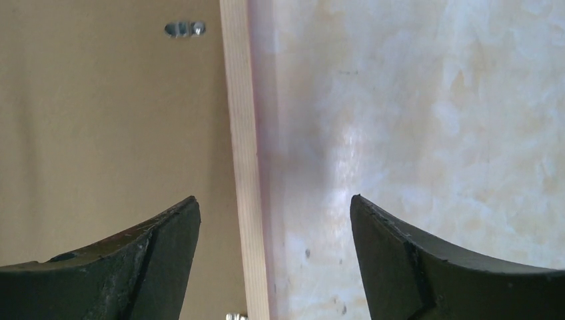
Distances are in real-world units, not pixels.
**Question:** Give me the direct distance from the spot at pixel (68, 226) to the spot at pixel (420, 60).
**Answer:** Roughly 26.7 cm in a straight line.

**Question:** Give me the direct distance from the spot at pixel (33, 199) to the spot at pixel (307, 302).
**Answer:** Roughly 21.1 cm in a straight line.

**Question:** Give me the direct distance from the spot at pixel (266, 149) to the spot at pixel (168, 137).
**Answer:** Roughly 6.6 cm in a straight line.

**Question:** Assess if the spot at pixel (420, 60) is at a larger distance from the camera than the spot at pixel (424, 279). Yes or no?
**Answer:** Yes

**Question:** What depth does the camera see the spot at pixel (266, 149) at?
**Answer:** I'd estimate 19.4 cm.

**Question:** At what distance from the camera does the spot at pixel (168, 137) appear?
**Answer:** I'd estimate 19.1 cm.

